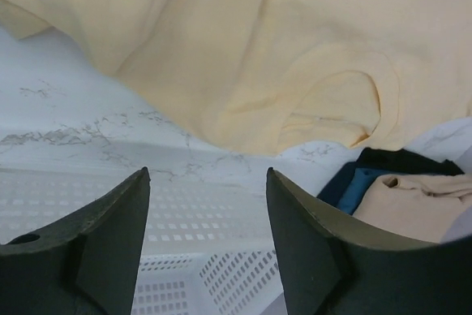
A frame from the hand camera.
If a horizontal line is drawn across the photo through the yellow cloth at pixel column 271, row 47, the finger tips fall below it.
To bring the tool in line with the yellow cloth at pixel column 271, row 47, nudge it right.
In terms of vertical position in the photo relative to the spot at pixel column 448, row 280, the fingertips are further up.
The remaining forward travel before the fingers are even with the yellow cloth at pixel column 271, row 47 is 15.9 cm.
